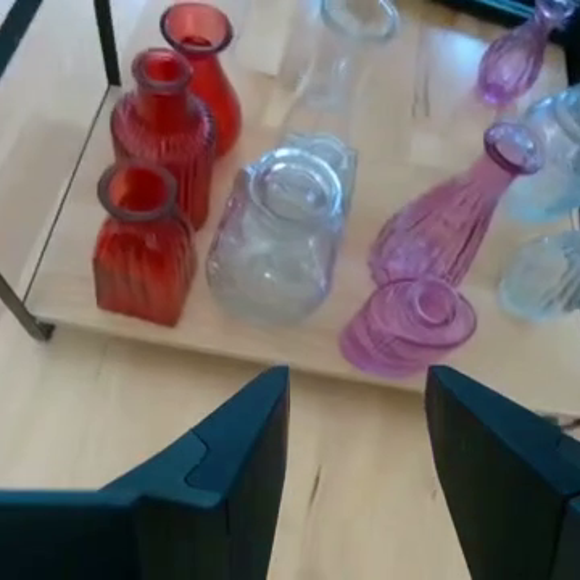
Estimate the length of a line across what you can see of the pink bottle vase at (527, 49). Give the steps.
True size ≈ 4.5 cm
Opposite edges: (503, 37), (542, 58)
Size in pixels = √((542 − 503)² + (58 − 37)²) = 44 px
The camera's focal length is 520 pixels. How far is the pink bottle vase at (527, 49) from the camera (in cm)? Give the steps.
Depth = focal length × true size ÷ size in pixels = 520 × 4.5 ÷ 44 = 53.2 cm
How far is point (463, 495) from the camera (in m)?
0.086
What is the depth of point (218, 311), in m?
0.351
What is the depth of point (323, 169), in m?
0.258
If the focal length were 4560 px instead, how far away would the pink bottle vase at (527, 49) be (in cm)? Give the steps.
Depth = focal length × true size ÷ size in pixels = 4560 × 4.5 ÷ 44 = 466.4 cm
